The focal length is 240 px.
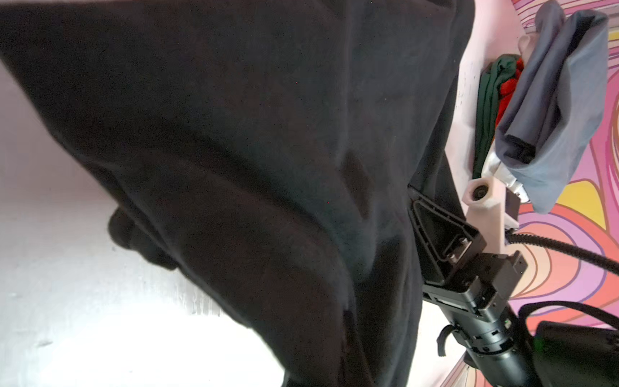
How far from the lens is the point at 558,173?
31.8 cm

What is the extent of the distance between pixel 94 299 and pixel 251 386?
0.396ft

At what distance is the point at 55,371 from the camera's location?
0.351ft

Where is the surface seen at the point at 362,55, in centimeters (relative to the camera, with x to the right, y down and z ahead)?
(2.5, -6.2, 11.5)

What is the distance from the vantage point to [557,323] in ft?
0.66

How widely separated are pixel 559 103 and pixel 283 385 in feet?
1.39

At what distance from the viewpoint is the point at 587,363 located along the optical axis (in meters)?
0.17

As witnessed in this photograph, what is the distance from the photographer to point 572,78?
0.973ft

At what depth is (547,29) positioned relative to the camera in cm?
30.4

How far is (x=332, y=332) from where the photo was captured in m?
0.07

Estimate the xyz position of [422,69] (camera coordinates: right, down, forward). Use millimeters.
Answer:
(71, -73, 150)

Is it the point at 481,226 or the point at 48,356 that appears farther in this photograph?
the point at 481,226

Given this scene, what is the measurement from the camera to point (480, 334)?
0.697 ft

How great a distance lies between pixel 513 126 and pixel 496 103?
54 mm

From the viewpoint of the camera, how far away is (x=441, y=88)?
0.17 metres

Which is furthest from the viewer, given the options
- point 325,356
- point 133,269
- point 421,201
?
point 421,201

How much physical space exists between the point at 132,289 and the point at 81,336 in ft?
0.08

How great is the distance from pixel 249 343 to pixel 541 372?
0.24 metres

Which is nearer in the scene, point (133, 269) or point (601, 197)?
point (133, 269)

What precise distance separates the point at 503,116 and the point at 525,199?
0.17 meters

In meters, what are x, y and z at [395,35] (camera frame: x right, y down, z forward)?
(0.044, -0.075, 0.122)

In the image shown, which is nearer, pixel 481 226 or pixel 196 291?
pixel 196 291

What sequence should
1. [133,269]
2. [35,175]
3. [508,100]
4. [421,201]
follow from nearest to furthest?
[35,175] < [133,269] < [421,201] < [508,100]
